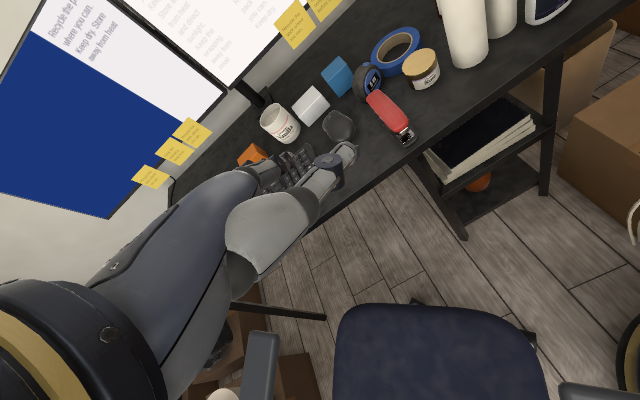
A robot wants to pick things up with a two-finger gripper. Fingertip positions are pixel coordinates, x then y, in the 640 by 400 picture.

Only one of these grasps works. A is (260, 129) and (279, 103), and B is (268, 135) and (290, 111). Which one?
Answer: B

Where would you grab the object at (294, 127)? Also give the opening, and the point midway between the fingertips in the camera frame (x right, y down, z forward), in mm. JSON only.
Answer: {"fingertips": [[270, 137], [291, 111]], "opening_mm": 90, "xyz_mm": [-104, -201, 692]}

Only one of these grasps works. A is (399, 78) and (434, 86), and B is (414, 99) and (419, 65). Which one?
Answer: A

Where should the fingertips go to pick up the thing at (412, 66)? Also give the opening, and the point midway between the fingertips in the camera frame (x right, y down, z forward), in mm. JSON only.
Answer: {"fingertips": [[399, 80], [436, 84]], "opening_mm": 84, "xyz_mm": [195, -237, 522]}

